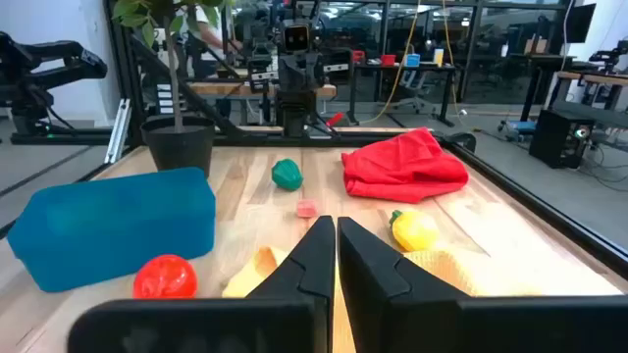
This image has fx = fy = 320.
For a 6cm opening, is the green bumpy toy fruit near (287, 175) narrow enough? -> Yes
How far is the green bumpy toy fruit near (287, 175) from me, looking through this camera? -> 52.0cm
